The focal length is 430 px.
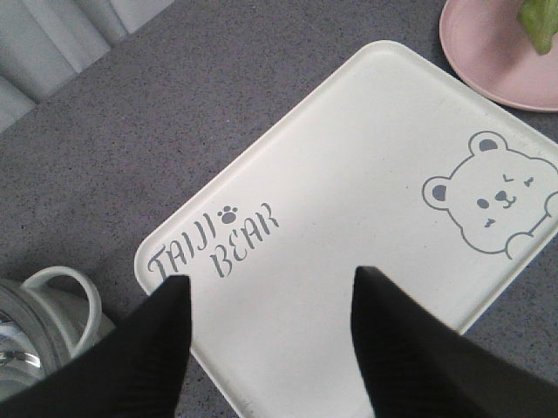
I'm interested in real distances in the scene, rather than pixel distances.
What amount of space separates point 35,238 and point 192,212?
181 millimetres

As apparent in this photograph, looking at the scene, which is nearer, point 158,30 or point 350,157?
point 350,157

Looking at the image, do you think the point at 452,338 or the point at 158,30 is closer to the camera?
the point at 452,338

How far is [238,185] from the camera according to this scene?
452mm

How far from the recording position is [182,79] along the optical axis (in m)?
0.531

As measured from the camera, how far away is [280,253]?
0.418 m

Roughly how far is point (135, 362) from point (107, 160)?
46.2 centimetres

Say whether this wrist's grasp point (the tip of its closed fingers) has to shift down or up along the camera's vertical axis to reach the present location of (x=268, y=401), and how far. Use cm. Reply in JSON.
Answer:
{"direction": "down", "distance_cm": 14.8}

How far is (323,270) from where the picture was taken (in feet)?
1.329

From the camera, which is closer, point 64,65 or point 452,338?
point 452,338

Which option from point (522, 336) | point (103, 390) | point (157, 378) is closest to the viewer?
point (103, 390)

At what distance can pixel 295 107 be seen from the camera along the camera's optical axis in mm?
468

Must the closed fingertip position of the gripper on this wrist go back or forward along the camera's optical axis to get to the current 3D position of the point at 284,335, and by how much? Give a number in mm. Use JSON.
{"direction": "forward", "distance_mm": 268}

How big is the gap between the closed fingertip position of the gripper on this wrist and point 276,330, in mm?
288

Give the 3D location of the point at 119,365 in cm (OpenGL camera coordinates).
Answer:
(-2.5, -2.9, -7.3)

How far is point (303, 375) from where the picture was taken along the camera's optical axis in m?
0.372

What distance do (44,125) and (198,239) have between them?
26.6 centimetres

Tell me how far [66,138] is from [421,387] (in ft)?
1.757

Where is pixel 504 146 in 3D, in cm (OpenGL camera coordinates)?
(22.8, 4.3, -42.0)

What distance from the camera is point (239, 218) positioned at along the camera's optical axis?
17.28 inches

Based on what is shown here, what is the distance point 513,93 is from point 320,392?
343 millimetres

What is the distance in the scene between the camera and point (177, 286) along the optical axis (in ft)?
0.341

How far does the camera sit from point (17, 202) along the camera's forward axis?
50.0 cm

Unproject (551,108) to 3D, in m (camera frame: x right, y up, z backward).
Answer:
(0.264, 0.077, -0.404)

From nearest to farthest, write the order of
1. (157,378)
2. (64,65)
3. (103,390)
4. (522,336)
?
1. (103,390)
2. (157,378)
3. (522,336)
4. (64,65)

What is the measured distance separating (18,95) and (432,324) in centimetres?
58.1

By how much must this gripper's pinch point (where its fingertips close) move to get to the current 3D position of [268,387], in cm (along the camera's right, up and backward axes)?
(-0.1, -14.0, -25.2)
